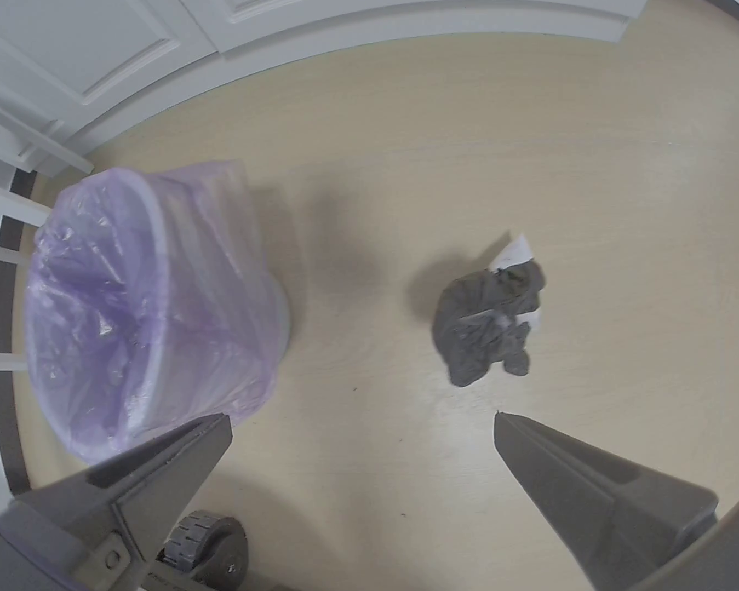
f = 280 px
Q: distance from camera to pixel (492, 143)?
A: Pixel (492, 143) sits about 14.3 inches away.
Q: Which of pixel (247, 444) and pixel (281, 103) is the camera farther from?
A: The farther one is pixel (281, 103).
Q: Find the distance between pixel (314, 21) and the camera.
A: Estimated at 13.6 inches.
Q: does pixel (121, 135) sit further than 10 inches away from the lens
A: yes
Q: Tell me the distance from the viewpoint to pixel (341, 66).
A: Around 16.4 inches.
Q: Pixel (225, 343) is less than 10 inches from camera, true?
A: yes
